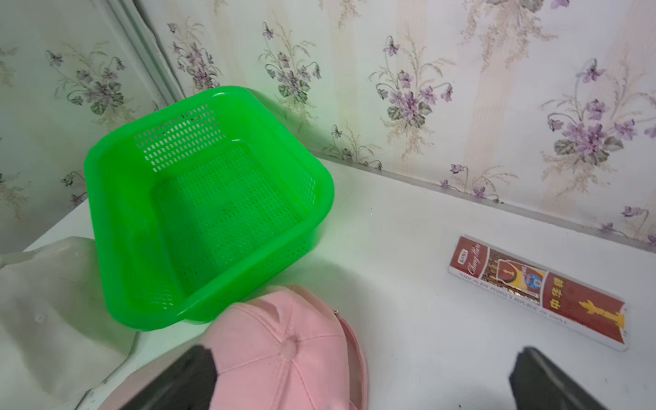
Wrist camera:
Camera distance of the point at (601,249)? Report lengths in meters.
0.375 meters
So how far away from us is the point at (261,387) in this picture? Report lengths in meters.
0.258 meters
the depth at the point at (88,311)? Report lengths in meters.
0.369 meters
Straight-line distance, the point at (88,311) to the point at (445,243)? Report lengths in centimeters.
42.8 centimeters
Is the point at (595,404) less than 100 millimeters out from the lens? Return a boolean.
true
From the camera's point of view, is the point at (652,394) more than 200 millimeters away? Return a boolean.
true
